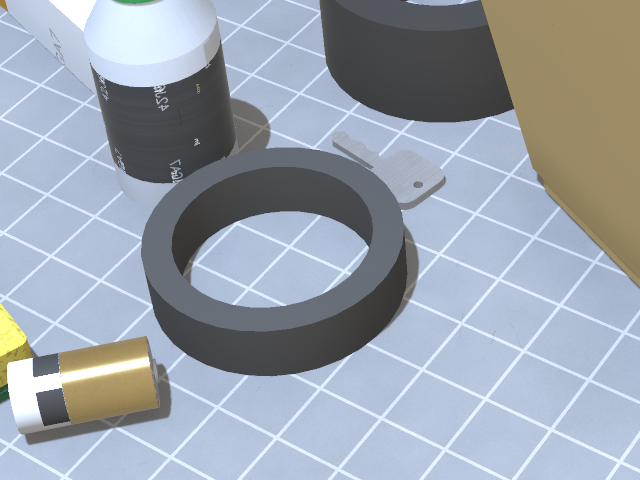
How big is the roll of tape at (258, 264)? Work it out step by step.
True size ≈ 9.6 cm
Opposite edges: (149, 289), (404, 233)
Size in the image = sqrt((404 - 149)^2 + (289 - 233)^2) = 261 px
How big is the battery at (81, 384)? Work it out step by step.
True size ≈ 5.2 cm
Opposite edges: (10, 399), (157, 370)
Size in the image = sqrt((157 - 10)^2 + (399 - 370)^2) = 150 px
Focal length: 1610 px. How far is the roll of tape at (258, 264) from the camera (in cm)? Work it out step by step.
Depth = focal length * true size / size in the image = 1610 * 9.6 / 261 = 59.2 cm
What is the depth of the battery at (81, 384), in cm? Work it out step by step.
Depth = focal length * true size / size in the image = 1610 * 5.2 / 150 = 55.8 cm
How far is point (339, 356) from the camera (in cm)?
58.5
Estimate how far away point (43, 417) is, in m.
0.559
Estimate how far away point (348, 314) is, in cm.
57.4
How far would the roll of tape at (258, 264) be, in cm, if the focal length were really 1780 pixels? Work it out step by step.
Depth = focal length * true size / size in the image = 1780 * 9.6 / 261 = 65.5 cm
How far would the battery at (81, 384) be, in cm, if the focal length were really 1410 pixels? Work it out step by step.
Depth = focal length * true size / size in the image = 1410 * 5.2 / 150 = 48.9 cm
